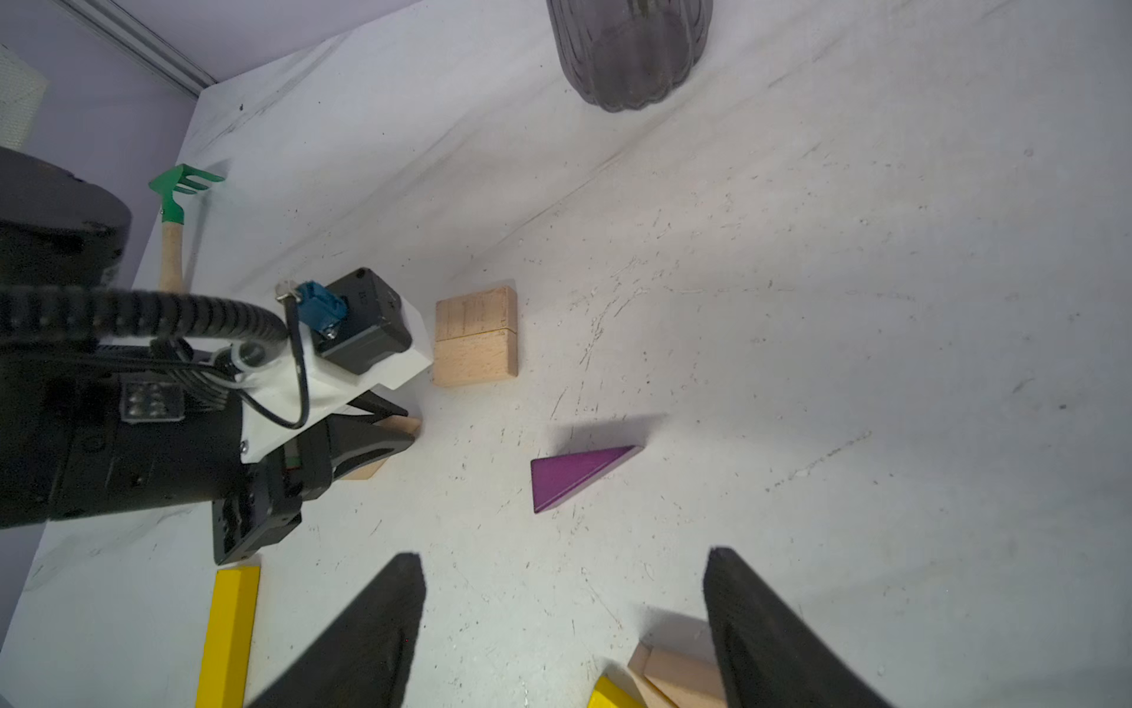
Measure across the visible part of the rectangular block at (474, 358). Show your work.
True size ≈ 3.2 cm
Edges: (472, 335), (478, 383)
Apparent size = sqrt((478 - 472)^2 + (383 - 335)^2) = 48 px
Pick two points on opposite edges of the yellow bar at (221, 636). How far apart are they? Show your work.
True size ≈ 3.3 cm
Edges: (206, 634), (250, 640)
Apparent size = sqrt((250 - 206)^2 + (640 - 634)^2) = 44 px
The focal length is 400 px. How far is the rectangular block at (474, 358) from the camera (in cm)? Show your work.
Distance from the camera = focal length * true size / apparent size = 400 * 3.2 / 48 = 26.7 cm
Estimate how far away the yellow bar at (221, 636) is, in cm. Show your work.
Distance from the camera = focal length * true size / apparent size = 400 * 3.3 / 44 = 30.0 cm
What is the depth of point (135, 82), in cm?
56.0
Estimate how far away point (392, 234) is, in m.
0.357
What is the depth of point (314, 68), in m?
0.489
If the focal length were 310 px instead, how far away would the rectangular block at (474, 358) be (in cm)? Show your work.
Distance from the camera = focal length * true size / apparent size = 310 * 3.2 / 48 = 20.7 cm
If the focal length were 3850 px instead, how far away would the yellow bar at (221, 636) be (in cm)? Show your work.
Distance from the camera = focal length * true size / apparent size = 3850 * 3.3 / 44 = 288.8 cm
